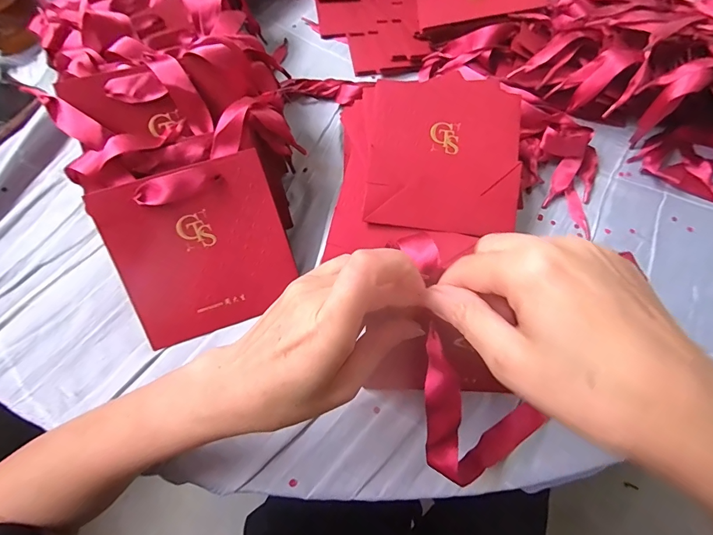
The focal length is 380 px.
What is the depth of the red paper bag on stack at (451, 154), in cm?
35.6
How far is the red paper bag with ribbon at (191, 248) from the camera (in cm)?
32.7
